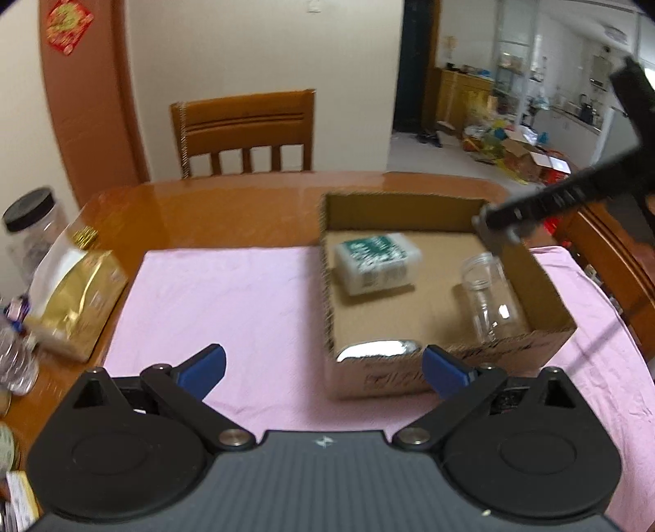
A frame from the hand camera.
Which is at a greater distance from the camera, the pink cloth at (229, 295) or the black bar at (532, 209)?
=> pink cloth
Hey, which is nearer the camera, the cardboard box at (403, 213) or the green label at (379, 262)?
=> green label
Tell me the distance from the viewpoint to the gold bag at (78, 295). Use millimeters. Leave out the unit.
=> 263
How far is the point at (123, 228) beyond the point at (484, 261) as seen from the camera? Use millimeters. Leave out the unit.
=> 146
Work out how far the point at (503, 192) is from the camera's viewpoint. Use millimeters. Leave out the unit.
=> 601
